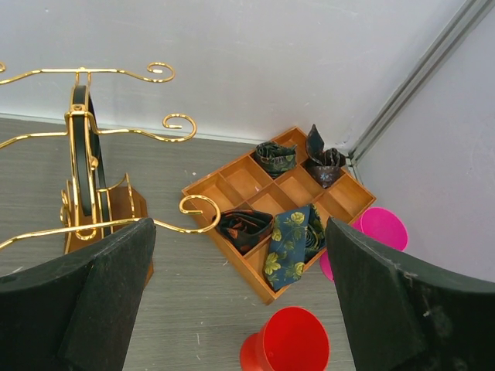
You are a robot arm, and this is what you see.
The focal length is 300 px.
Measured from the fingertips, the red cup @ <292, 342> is 348 mm away.
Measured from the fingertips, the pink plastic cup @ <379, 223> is 440 mm away.
